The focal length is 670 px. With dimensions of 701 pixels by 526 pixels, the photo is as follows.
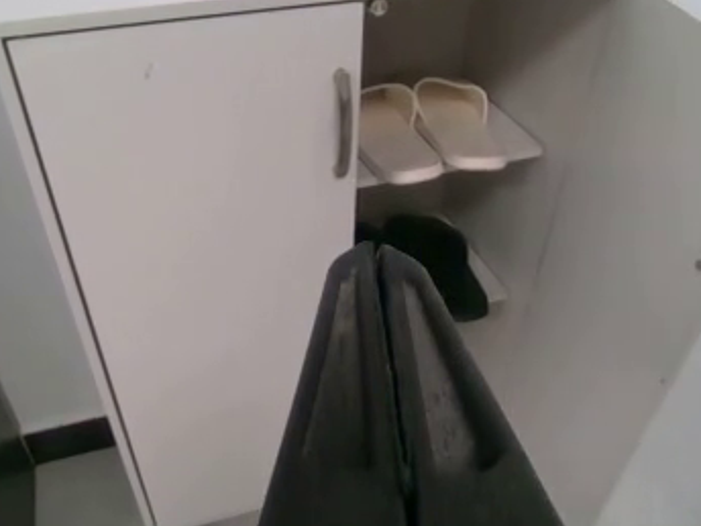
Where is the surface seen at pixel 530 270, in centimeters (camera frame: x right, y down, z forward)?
(23.3, 1.1, 88.6)

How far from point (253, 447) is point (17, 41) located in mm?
594

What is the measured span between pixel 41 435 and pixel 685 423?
1115mm

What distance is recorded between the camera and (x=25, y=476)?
999mm

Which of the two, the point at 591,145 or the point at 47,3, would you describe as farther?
the point at 591,145

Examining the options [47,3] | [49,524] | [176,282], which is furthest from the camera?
[49,524]

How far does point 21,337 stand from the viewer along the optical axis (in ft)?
3.150

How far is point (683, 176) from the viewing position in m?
0.657

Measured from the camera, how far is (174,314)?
2.388 feet

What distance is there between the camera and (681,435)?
1192 mm

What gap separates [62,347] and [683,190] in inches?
33.46

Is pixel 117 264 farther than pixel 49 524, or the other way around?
pixel 49 524

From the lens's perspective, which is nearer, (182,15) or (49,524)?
(182,15)

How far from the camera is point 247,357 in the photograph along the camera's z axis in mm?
809

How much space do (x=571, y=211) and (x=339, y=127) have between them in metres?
0.319

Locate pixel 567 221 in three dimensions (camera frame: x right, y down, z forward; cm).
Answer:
(25.5, -4.8, 80.8)

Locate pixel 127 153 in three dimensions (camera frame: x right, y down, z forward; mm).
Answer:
(-197, -95, 585)

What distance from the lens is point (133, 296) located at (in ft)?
2.271

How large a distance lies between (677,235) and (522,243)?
23.4 cm

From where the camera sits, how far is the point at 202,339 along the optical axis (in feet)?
2.509

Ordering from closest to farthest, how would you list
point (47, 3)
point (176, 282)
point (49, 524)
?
point (47, 3)
point (176, 282)
point (49, 524)

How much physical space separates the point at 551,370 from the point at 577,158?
29.5 centimetres

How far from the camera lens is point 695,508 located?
3.597ft
